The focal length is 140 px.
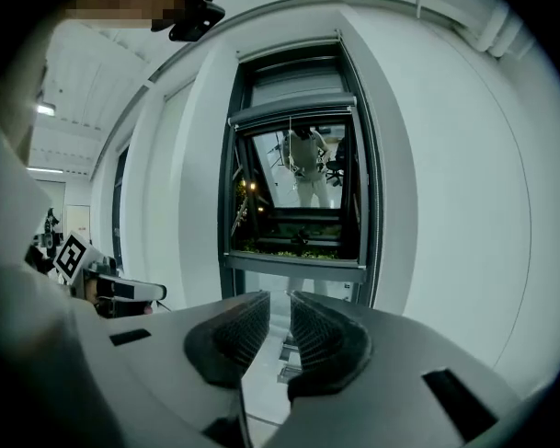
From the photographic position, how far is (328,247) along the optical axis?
925 millimetres

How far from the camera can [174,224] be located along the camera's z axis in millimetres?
481

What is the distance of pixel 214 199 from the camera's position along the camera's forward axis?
66.6 centimetres

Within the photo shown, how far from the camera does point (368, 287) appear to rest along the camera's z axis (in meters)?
0.52

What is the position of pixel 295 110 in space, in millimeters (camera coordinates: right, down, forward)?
(82, -591, 605)

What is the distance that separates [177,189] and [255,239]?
2.263 feet

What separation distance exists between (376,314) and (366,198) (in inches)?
22.71

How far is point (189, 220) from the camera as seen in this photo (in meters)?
0.54

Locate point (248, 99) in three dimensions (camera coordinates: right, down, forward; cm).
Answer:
(-24.6, -98.0, 86.3)

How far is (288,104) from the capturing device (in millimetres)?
591

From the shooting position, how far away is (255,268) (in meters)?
0.69

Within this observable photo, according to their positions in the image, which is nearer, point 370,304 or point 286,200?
point 370,304

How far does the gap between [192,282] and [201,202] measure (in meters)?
0.37

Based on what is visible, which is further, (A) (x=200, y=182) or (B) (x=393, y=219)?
(A) (x=200, y=182)

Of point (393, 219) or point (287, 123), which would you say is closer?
point (393, 219)

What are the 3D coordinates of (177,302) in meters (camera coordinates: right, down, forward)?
(-0.467, 0.359, 0.501)

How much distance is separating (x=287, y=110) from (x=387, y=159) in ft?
1.78

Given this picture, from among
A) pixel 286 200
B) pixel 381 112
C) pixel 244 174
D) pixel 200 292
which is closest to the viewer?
pixel 381 112

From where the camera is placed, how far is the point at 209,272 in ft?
2.10

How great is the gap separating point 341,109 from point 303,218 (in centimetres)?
88.9

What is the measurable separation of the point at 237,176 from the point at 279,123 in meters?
0.40

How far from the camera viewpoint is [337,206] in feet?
3.74

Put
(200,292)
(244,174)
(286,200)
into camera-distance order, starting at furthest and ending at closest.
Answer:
(286,200) > (244,174) > (200,292)
